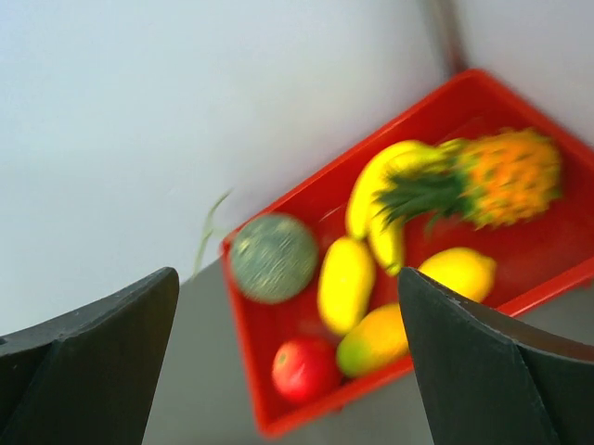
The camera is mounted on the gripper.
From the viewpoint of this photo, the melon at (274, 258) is 18.0 in away.
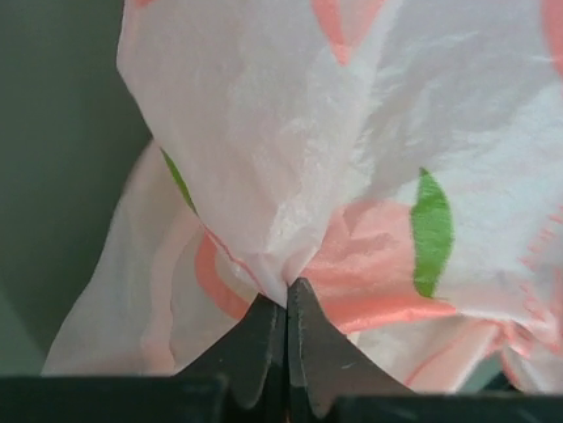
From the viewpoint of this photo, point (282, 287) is 5.2 in away.
